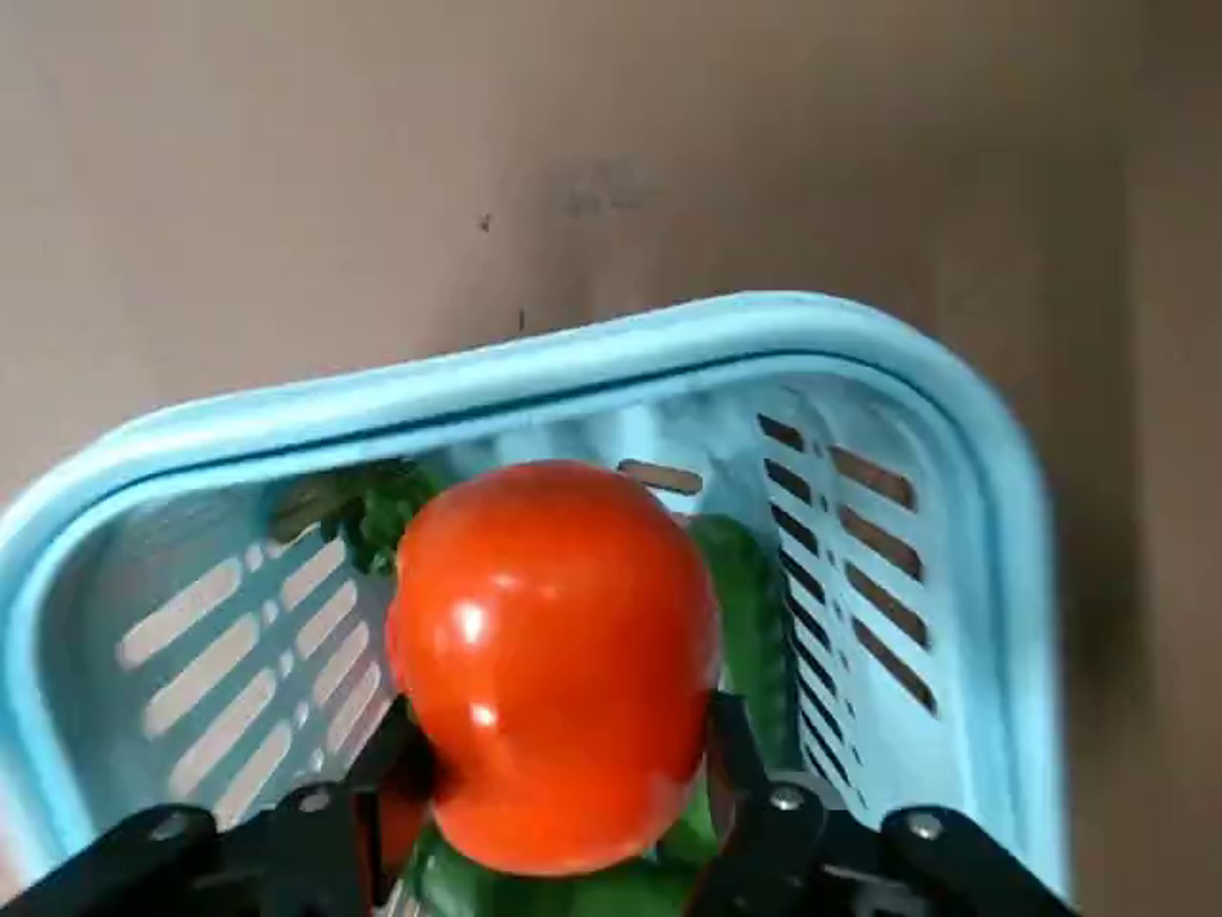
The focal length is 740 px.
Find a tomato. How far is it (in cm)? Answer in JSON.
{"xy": [554, 619], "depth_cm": 13.4}
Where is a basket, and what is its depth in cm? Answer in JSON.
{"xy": [193, 660], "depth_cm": 17.6}
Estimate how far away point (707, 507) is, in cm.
28.5
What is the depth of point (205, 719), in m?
0.177
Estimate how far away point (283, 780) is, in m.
0.205
